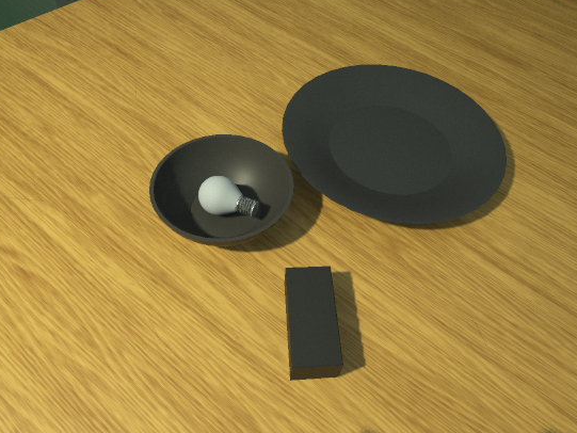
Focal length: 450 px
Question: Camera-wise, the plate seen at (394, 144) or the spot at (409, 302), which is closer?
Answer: The spot at (409, 302)

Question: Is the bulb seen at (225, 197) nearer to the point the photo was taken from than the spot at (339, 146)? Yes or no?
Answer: Yes

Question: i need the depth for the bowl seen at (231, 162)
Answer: 38.6 cm

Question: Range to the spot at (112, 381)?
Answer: 29.0 cm

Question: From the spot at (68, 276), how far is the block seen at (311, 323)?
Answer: 18.1 cm

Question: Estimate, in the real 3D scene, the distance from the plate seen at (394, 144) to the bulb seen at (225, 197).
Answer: 17.9 cm

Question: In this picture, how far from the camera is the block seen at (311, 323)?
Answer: 29.0 cm

